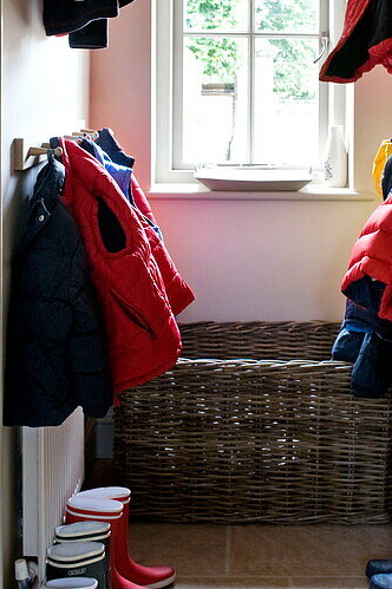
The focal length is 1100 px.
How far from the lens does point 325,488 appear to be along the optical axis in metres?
3.25

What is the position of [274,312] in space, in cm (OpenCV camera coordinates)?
(27, 6, 376)

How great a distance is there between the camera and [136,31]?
3.67m

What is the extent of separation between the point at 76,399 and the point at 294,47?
1907 mm

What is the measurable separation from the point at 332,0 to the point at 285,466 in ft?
5.33

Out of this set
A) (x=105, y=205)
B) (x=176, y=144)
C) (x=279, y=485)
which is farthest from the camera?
(x=176, y=144)

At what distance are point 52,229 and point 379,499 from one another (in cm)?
141

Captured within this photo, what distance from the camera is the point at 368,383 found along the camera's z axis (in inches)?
120

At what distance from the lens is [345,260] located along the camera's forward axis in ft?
12.2

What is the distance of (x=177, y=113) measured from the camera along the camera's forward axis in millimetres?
3881

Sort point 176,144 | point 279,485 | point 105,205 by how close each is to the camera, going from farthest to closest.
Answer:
point 176,144, point 279,485, point 105,205

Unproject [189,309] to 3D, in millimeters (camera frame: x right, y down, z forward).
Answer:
(-21, 51, 3794)

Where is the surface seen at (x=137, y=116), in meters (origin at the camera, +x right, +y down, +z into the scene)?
(-0.20, -0.60, 3.69)

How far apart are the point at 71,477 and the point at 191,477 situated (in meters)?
0.38

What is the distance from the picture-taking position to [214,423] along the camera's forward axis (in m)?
3.26

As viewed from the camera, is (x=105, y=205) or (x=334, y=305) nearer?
(x=105, y=205)

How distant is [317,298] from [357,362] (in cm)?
69

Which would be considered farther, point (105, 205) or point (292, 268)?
point (292, 268)

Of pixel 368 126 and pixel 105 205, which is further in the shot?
pixel 368 126

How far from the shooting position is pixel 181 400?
3266mm

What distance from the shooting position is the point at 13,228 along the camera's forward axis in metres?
2.41

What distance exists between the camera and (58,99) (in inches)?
118

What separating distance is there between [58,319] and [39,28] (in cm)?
75
